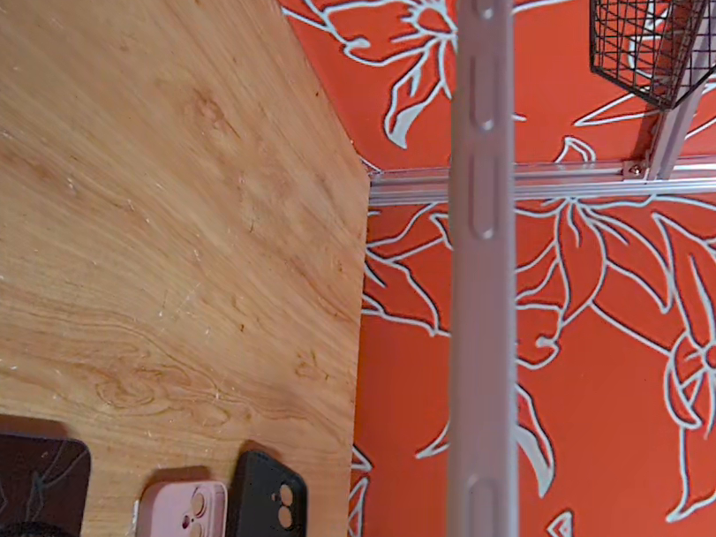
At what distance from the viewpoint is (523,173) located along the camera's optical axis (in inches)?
32.23

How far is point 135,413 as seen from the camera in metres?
0.354

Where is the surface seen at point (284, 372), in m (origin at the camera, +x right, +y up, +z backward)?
(-0.061, -0.088, -0.540)

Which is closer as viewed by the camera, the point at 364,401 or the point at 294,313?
the point at 294,313

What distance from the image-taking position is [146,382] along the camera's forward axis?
0.364 metres

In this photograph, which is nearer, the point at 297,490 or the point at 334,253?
the point at 297,490

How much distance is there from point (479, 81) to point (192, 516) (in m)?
0.368

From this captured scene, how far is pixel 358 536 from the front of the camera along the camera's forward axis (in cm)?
74.2

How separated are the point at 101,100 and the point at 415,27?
1.196 ft

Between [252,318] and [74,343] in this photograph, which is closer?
[74,343]

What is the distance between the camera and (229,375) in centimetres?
45.1

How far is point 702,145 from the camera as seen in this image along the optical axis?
0.725 metres

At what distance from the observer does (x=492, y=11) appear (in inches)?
3.79

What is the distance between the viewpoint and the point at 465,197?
8.6 centimetres

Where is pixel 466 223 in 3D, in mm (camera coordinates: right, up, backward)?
(16, 6, -84)

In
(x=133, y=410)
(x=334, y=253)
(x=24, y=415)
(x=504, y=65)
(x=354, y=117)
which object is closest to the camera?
(x=504, y=65)

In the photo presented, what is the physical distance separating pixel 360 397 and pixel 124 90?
20.56 inches

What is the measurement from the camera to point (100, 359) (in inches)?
13.08

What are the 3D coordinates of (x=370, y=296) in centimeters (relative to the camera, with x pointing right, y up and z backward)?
(2.4, -3.8, -85.0)

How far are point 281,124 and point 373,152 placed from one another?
0.285 meters

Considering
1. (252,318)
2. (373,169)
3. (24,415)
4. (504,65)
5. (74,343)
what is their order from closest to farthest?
(504,65) < (24,415) < (74,343) < (252,318) < (373,169)

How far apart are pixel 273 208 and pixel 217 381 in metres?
0.160

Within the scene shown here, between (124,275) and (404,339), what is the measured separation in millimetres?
506
